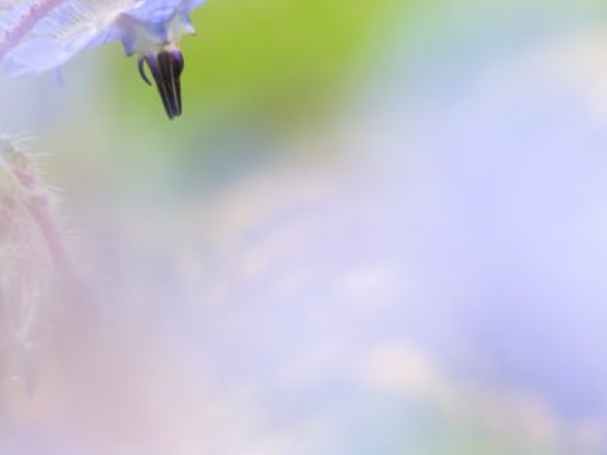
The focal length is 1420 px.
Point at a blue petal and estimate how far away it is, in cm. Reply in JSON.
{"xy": [55, 50], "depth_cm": 12.2}
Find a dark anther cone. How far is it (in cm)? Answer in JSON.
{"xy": [168, 79], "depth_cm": 13.8}
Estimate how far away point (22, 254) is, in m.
0.131
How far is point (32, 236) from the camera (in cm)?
13.3
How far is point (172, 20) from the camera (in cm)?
13.2
